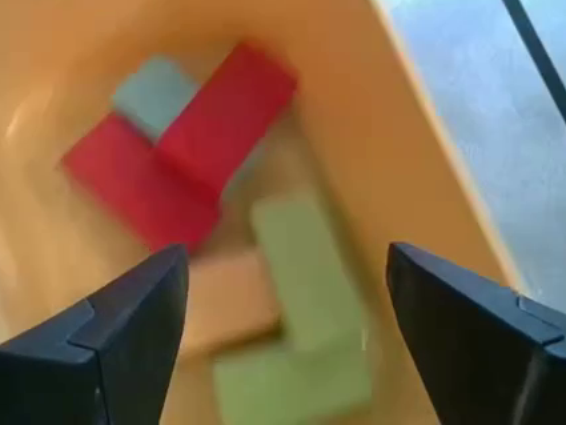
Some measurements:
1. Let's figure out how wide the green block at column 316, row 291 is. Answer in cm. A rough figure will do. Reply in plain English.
Best guess: 3cm.
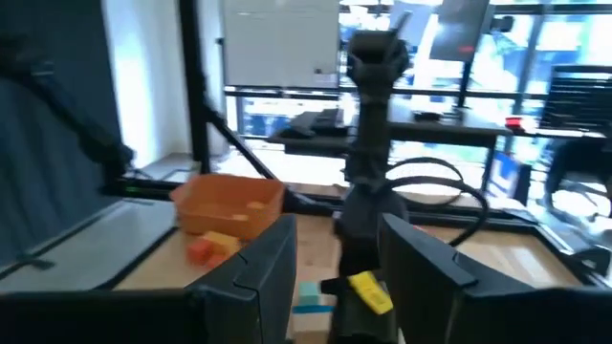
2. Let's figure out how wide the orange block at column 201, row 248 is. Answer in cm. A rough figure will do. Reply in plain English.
Best guess: 4cm.
